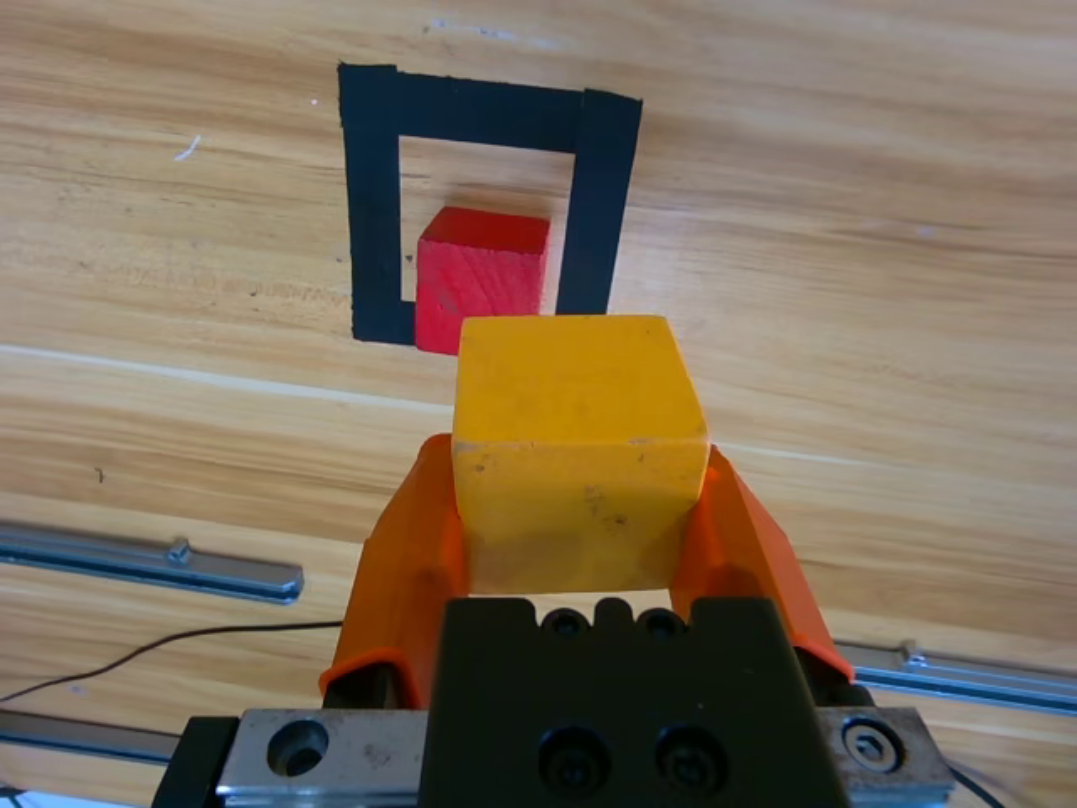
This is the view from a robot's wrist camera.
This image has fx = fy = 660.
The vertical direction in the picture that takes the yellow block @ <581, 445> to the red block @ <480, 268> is up.
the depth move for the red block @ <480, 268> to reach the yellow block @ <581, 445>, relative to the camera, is closer
